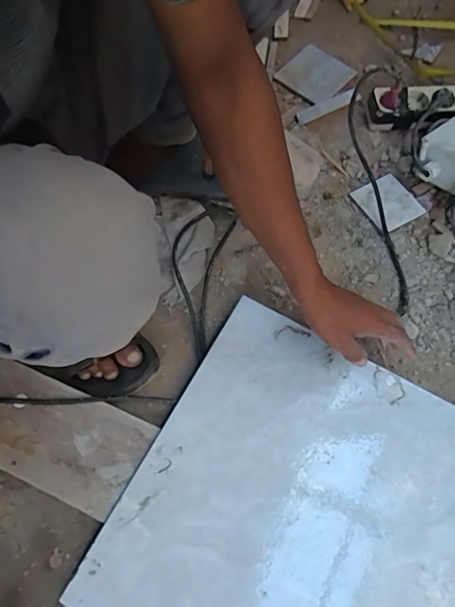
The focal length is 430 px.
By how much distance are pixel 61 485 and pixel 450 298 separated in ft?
1.88

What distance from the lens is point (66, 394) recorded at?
0.53 metres

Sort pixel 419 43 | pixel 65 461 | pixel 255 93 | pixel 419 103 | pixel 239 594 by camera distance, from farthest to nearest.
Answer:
pixel 419 43, pixel 419 103, pixel 65 461, pixel 239 594, pixel 255 93

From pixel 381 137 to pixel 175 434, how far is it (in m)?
0.59

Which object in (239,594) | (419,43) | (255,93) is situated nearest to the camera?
(255,93)

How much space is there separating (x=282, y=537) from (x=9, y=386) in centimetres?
37.5

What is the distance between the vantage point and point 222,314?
622 millimetres

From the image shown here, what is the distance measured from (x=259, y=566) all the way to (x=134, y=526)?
5.62 inches

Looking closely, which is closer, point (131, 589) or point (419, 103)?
point (131, 589)

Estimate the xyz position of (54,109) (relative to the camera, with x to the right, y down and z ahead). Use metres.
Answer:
(-0.175, -0.196, 0.431)

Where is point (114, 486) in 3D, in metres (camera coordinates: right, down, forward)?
(-0.130, 0.212, 0.493)

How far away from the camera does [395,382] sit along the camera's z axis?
1.762ft

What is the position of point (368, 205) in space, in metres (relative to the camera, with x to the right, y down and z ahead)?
(0.223, -0.155, 0.674)

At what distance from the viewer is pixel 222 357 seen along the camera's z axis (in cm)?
54.5

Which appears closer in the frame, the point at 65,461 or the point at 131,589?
the point at 131,589

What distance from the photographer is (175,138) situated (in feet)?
1.87

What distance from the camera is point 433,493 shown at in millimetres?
486

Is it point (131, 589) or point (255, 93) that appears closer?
point (255, 93)

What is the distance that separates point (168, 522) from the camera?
0.47 m

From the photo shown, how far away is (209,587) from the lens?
449 millimetres

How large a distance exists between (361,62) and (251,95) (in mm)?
582

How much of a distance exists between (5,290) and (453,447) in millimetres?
512

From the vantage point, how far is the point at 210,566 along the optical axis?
1.498 feet
